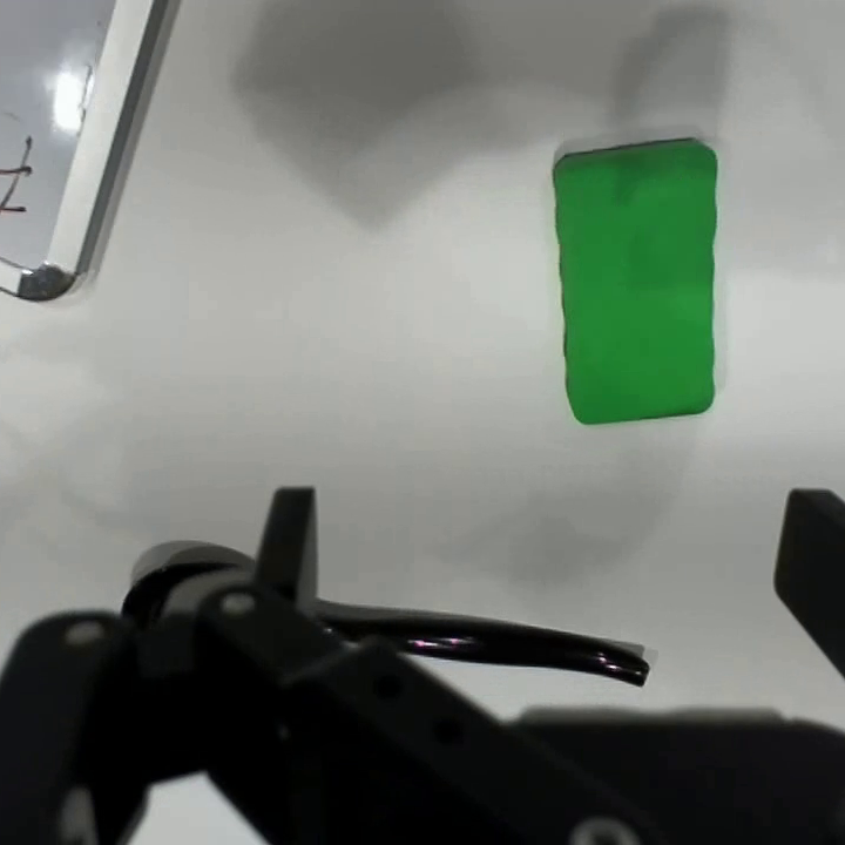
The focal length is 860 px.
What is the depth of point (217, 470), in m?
0.387
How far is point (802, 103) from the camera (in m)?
0.307
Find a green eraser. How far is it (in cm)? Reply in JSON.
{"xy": [635, 191], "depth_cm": 31.4}
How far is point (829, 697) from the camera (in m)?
0.415
